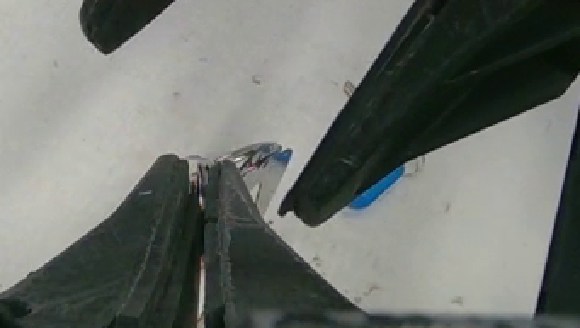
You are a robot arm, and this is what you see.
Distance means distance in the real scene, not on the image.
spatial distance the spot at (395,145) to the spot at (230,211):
0.054 m.
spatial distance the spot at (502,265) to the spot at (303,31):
0.166 m.
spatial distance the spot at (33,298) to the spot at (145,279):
0.013 m.
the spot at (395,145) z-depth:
0.155 m.
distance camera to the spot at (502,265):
0.387 m.
